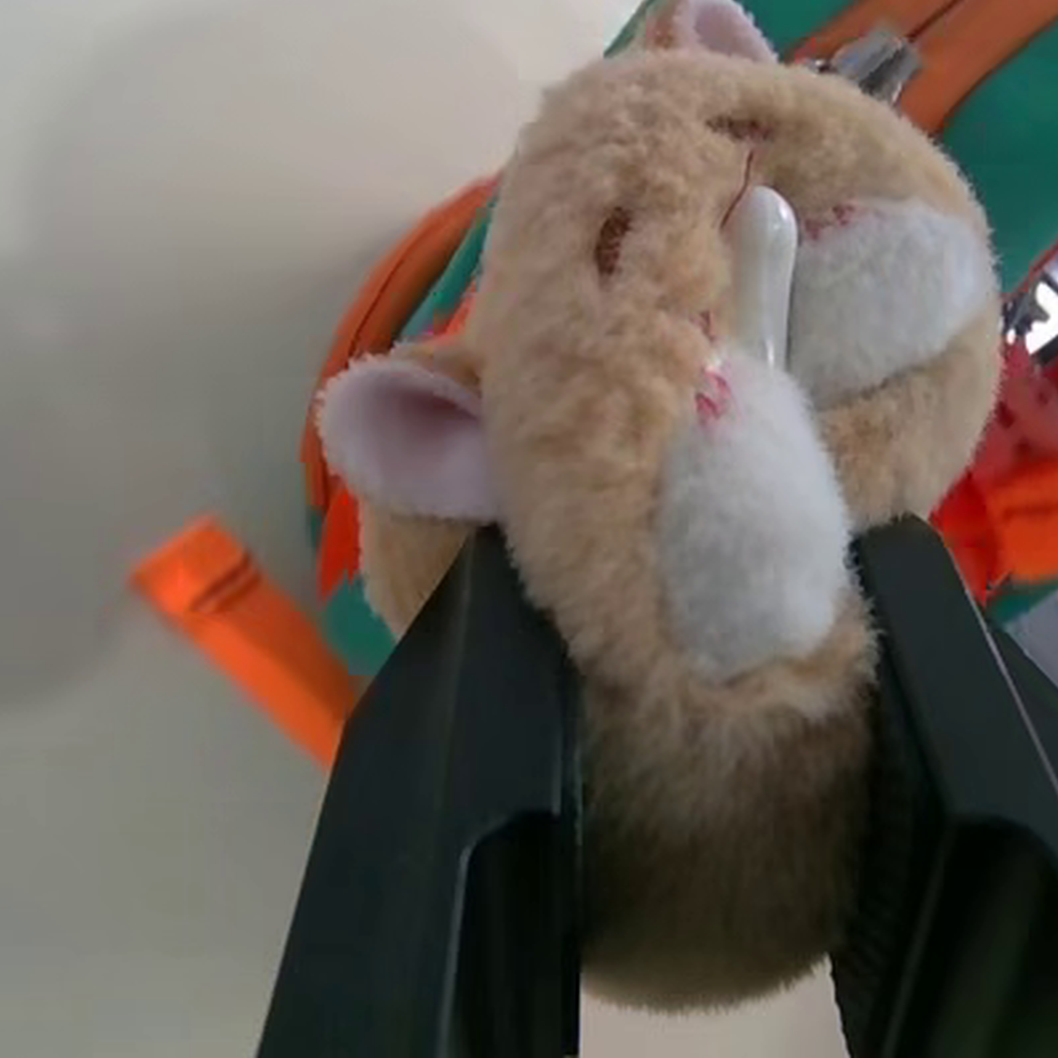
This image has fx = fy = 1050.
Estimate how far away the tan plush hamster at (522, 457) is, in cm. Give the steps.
Actual size ≈ 3.9 cm
Edge pixels: (316, 399), (848, 549)
Size in the image = √((848 − 316)² + (549 − 399)²) = 553 px
Depth = focal length × actual size ÷ size in the image = 1050 × 3.9 ÷ 553 = 7.4 cm
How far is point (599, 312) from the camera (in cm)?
7.2
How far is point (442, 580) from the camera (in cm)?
7.1
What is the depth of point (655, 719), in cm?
6.5
